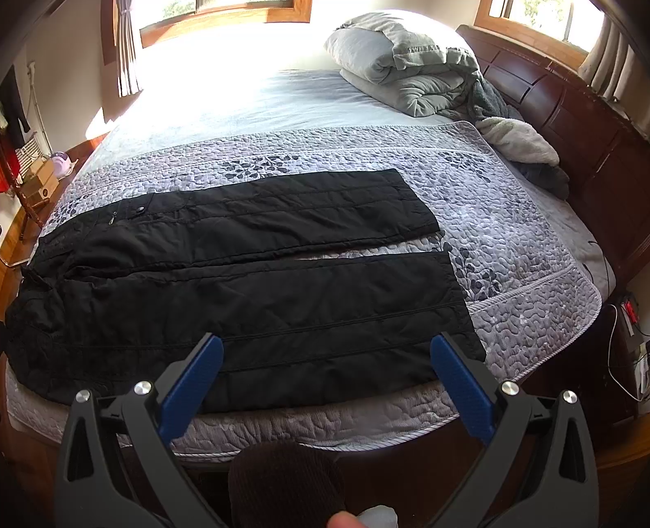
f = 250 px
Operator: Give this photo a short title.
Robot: Laundry in a sunlit bedroom
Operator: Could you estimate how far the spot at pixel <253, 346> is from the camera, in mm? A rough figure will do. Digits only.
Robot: 258
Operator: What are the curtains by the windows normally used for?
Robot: Blocking light and giving privacy
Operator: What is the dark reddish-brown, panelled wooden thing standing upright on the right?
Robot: It is the headboard of the bed.
